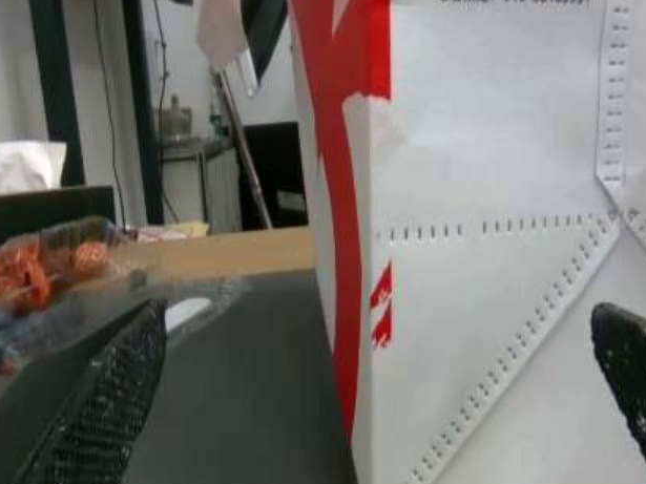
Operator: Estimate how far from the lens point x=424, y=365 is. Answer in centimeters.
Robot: Around 17.3 centimeters.
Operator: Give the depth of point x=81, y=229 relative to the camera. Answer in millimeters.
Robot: Maybe 593 millimeters.
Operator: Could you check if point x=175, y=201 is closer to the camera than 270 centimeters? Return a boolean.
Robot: true
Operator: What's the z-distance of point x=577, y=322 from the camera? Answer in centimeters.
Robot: 17.4 centimeters.
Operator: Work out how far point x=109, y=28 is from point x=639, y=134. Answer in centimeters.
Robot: Around 131.6 centimeters.
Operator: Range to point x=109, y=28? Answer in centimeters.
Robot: Looks like 126.8 centimeters.
